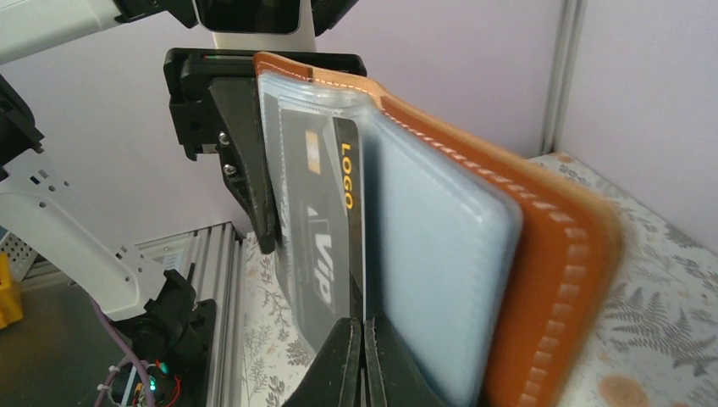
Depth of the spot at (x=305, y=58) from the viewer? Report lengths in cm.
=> Approximately 18.7cm.
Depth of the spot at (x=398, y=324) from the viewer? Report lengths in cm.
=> Approximately 8.8cm.
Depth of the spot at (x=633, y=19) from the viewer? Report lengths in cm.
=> Approximately 56.0cm.
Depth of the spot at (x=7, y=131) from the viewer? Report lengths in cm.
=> Approximately 31.7cm.
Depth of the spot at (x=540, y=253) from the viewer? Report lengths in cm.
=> Approximately 5.5cm.
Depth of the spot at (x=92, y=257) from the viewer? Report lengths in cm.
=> Approximately 36.7cm.
